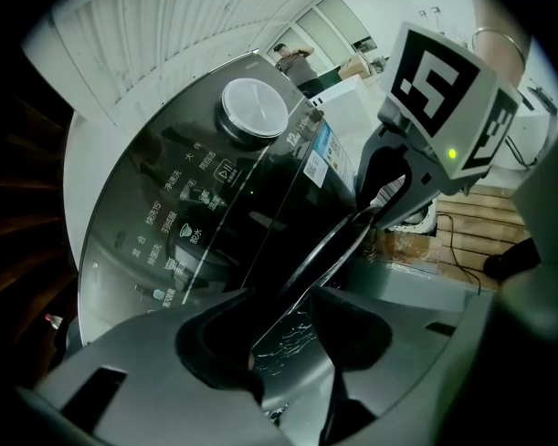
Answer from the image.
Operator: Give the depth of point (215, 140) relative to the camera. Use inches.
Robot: 3.8 inches
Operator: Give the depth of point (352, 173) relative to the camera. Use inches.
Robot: 9.0 inches
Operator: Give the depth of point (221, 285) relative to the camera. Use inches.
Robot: 4.4 inches
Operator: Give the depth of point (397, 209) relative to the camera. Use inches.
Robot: 4.8 inches
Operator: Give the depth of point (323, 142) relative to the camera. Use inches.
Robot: 6.9 inches
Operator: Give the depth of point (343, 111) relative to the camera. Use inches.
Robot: 57.1 inches
